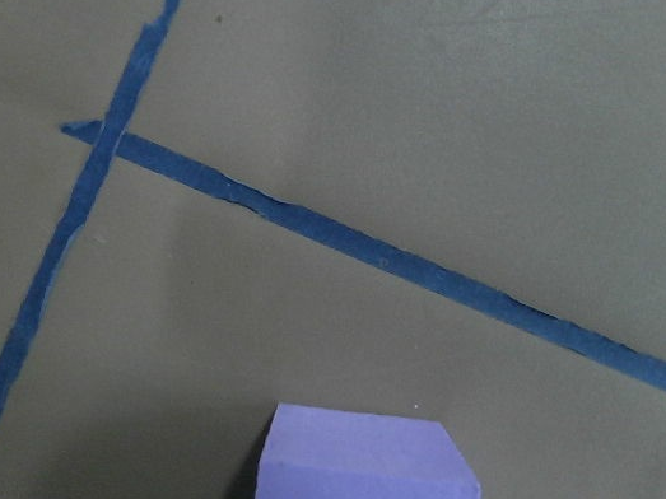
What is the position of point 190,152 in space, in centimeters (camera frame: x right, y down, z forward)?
(-5.3, -3.6, 21.7)

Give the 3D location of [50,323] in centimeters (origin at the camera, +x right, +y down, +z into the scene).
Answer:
(-10.6, 2.8, 21.8)

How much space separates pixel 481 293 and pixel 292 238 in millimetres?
72

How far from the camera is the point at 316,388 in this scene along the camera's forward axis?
0.218 metres

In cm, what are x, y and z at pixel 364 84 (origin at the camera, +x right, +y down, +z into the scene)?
(1.2, -6.1, 21.7)

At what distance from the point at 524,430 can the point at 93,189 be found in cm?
18.2

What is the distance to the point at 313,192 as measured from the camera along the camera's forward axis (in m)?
0.217

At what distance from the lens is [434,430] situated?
0.675ft

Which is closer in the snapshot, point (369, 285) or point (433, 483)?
point (433, 483)

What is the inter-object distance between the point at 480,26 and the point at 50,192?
17.1 centimetres

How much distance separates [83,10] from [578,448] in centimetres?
24.5

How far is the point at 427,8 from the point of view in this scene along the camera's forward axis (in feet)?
0.712

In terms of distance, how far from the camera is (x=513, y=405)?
0.218 m

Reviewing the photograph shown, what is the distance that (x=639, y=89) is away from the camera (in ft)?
0.711

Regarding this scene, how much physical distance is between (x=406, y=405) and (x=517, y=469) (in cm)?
4.6

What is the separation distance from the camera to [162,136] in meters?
0.217

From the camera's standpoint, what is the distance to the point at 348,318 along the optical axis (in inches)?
8.56

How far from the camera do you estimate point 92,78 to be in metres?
0.217

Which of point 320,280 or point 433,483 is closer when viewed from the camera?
point 433,483

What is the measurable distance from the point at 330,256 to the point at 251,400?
0.061 meters

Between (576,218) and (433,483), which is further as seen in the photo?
(576,218)
